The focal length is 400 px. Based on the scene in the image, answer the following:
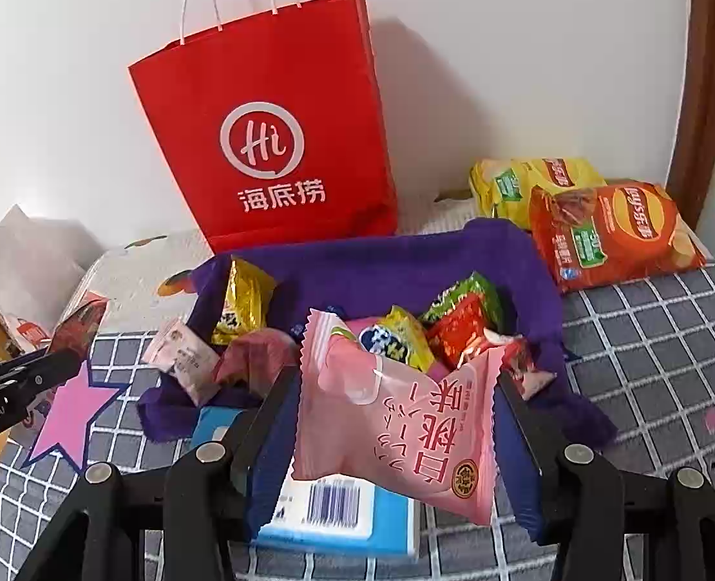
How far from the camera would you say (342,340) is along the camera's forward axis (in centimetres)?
11.7

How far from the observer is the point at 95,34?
0.354 m

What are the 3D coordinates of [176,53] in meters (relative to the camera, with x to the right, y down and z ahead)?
(-0.169, -0.209, 0.285)

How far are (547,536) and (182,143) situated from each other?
1.347 feet

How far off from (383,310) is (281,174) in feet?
0.548

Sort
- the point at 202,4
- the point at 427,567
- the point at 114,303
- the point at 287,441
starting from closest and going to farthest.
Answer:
the point at 287,441 → the point at 427,567 → the point at 202,4 → the point at 114,303

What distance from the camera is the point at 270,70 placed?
0.300 metres

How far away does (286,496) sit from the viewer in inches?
8.28

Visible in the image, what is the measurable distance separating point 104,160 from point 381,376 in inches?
22.95

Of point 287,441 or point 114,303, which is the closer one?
point 287,441

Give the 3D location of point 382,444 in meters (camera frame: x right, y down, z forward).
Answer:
(0.007, 0.043, 0.106)

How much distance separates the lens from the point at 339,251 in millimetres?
409

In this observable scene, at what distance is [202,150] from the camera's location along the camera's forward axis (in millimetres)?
358

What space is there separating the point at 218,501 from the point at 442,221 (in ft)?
1.438

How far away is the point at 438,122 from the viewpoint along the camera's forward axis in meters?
0.457

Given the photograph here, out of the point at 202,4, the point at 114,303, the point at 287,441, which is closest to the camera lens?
the point at 287,441

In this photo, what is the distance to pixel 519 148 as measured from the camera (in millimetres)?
476

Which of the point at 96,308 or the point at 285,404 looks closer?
the point at 285,404

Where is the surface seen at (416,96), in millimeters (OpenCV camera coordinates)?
(68, -234, 437)

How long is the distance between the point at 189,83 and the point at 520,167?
365mm

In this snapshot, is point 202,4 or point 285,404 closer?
point 285,404

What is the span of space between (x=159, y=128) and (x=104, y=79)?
0.658ft

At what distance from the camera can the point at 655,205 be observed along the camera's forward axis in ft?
1.042
